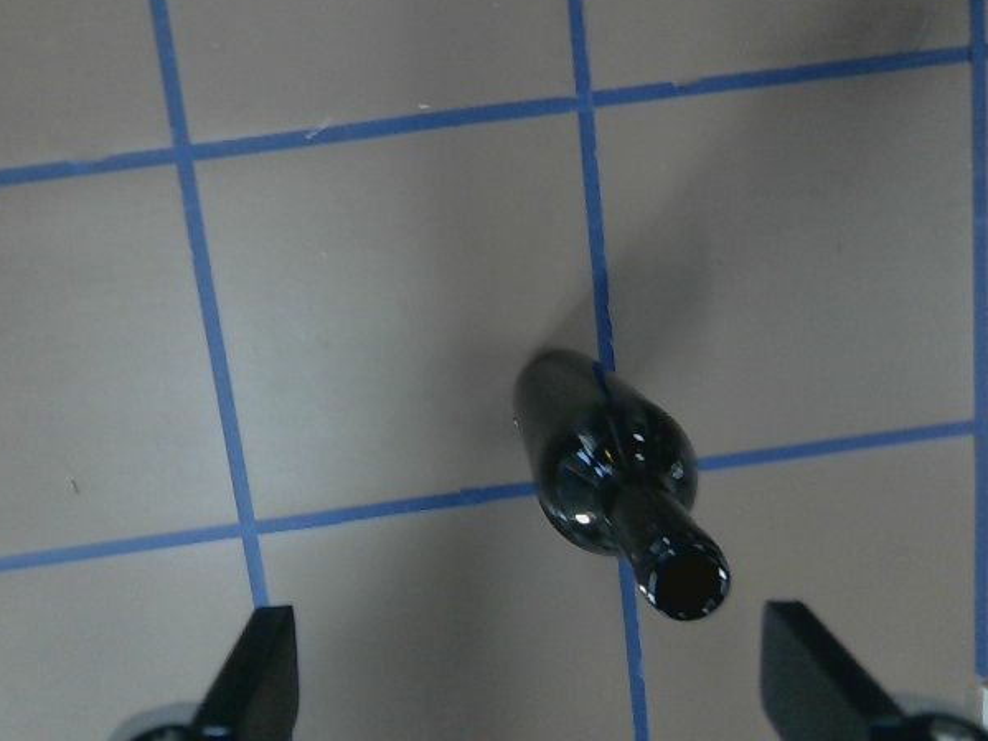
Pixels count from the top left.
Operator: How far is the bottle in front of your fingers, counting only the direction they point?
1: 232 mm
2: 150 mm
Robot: 2
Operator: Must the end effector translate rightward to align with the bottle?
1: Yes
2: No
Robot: 1
